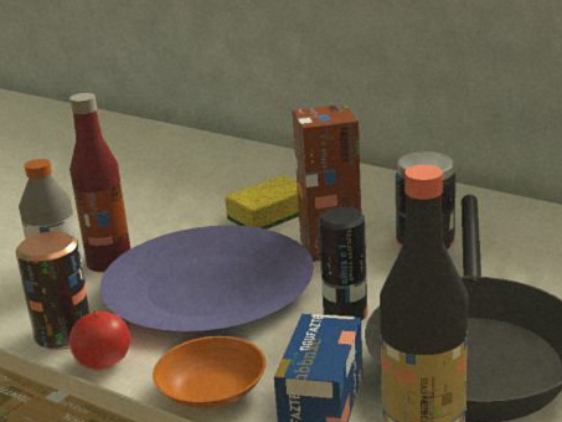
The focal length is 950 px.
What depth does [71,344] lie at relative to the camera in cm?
105.3

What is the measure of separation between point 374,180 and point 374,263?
0.267 metres

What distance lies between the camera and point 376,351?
1009mm

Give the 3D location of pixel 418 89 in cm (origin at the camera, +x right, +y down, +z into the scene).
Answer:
(21.2, -18.7, 145.2)

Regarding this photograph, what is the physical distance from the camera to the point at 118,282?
1216mm

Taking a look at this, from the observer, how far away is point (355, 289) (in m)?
1.091

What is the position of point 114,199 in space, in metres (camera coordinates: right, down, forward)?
(-0.211, -0.015, 1.240)

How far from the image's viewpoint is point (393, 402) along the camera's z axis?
2.716 ft

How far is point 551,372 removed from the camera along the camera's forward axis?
0.993 metres

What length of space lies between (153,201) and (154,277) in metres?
0.244

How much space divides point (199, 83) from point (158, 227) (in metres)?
0.416

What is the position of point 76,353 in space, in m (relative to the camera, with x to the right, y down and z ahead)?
(-0.219, 0.153, 1.048)

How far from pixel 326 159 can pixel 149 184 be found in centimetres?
41.8

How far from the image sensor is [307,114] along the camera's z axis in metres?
1.216

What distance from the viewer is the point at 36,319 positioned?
3.606 feet

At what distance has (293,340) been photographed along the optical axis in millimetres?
965
